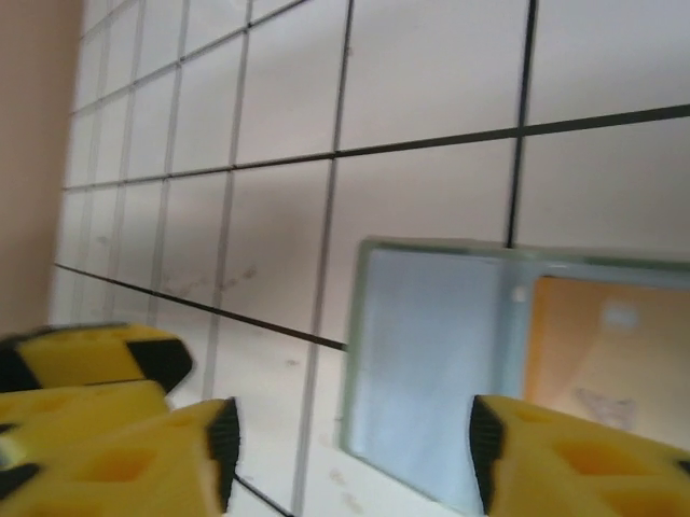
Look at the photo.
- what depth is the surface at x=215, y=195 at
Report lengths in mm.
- Roughly 309 millimetres.
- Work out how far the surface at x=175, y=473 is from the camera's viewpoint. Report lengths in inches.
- Roughly 2.6 inches.
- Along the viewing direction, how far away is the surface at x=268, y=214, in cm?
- Roughly 26.5 centimetres.
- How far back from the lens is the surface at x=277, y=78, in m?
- Roughly 0.270 metres.
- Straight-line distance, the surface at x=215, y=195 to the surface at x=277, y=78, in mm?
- Roughly 94 millimetres.
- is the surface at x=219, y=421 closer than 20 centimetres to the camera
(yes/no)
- Yes.
